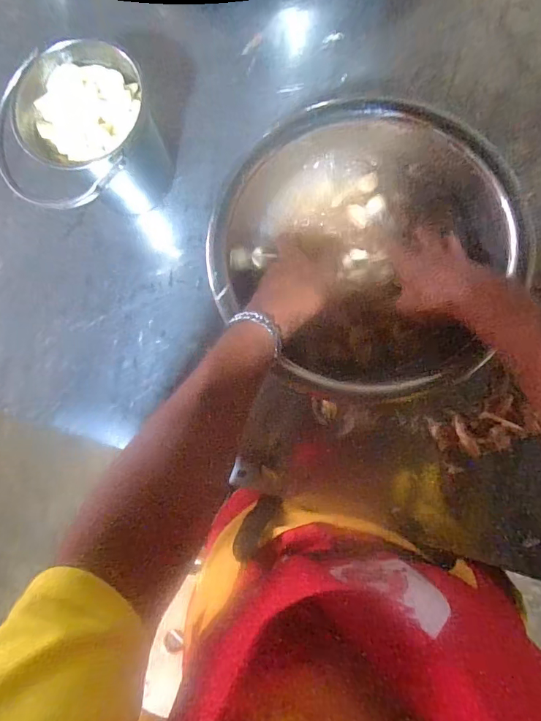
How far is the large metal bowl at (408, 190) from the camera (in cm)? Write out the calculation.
Edge pixels: (205, 248), (535, 248)
True size ~ 34.2 cm
Size in pixels = 535 - 205 = 330 px
Focal length ~ 430 px
Depth = focal length * true size / size in pixels = 430 * 34.2 / 330 = 44.6 cm
